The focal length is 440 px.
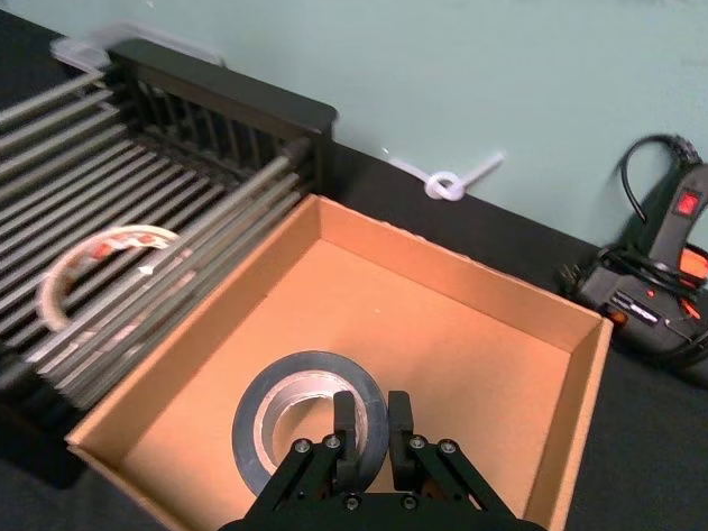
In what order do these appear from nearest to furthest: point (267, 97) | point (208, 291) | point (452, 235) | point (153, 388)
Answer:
1. point (153, 388)
2. point (208, 291)
3. point (267, 97)
4. point (452, 235)

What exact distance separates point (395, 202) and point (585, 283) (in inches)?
6.22

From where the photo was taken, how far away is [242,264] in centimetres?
26.8

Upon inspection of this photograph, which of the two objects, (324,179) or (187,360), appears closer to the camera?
(187,360)

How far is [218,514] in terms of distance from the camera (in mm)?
212

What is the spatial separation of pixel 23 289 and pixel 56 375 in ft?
0.431

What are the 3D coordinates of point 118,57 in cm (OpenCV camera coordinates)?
(-18.7, -16.5, 35.1)

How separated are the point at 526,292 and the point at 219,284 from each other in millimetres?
184

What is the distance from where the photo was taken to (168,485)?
0.722 ft

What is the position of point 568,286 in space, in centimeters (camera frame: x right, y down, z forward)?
(14.0, 1.4, 28.7)

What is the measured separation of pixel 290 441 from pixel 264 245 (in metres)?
0.118

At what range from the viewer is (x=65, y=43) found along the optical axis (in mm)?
460

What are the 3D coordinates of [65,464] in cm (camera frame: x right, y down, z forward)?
(-14.0, 9.6, 21.2)

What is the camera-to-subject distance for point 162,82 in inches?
13.13

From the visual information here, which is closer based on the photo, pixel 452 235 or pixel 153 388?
pixel 153 388

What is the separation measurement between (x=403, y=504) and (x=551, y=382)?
176mm

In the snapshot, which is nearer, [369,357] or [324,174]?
[369,357]

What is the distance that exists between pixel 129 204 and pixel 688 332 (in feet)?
1.288

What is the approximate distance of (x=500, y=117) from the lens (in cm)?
30.7

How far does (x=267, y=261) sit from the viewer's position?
0.939ft

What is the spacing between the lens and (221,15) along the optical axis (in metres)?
0.397

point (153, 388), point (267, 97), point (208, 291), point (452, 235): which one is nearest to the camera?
point (153, 388)

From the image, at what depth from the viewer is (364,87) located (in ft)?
1.176
